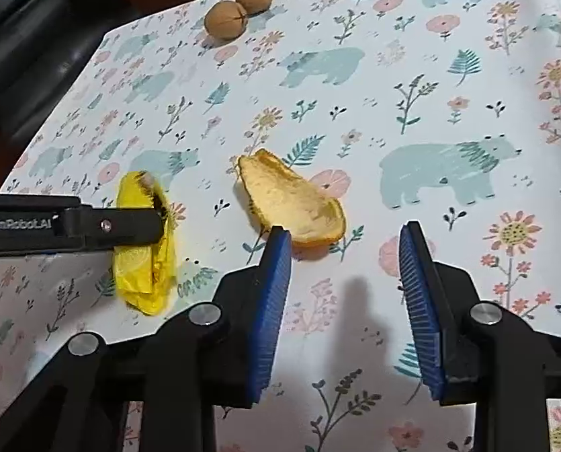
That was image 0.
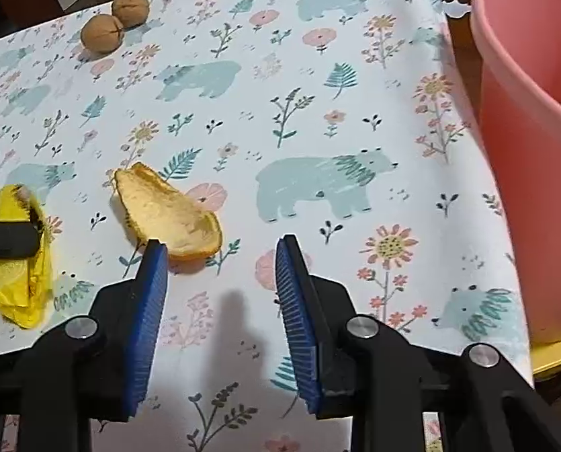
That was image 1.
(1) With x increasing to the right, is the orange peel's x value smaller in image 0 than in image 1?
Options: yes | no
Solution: no
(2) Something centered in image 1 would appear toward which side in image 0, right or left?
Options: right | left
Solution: right
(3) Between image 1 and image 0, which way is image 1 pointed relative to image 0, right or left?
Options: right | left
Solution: right
